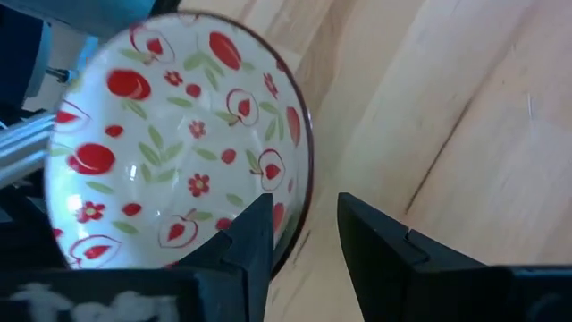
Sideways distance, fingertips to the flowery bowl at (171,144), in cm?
7.2 cm left
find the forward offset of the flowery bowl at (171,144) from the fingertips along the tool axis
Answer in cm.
roughly 5.5 cm
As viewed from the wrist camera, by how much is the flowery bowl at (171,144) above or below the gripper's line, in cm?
0.8 cm up
